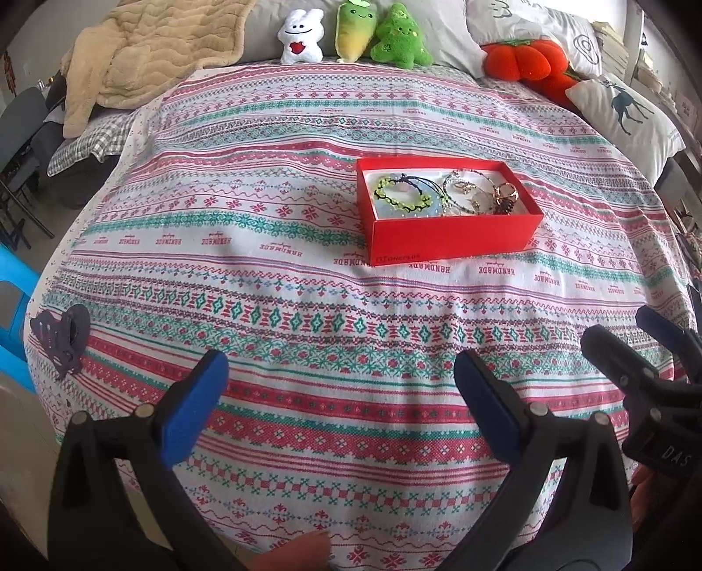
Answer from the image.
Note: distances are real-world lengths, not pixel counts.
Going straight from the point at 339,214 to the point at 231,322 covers 15 cm.
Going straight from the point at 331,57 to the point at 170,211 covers 59 cm.
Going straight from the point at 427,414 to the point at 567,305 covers 21 cm.
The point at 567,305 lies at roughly 22 cm from the camera.
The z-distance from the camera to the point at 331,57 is 53 cm.
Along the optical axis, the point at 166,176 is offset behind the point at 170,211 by 4 cm.
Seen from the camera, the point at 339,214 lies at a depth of 28 cm.
